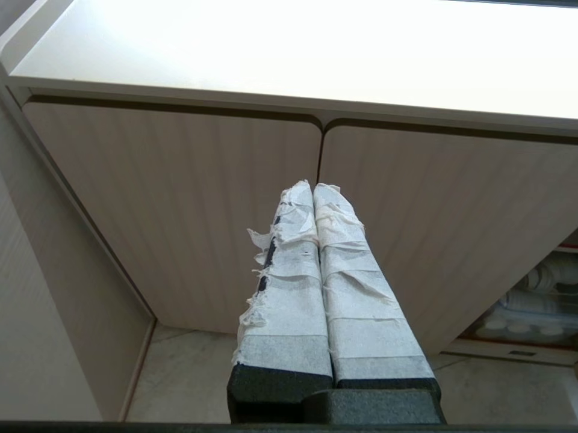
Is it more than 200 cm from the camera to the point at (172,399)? no
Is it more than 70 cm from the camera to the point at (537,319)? yes
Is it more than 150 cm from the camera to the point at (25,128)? no
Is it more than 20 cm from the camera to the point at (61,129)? yes
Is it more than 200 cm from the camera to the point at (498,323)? no
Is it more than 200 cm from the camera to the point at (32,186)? no
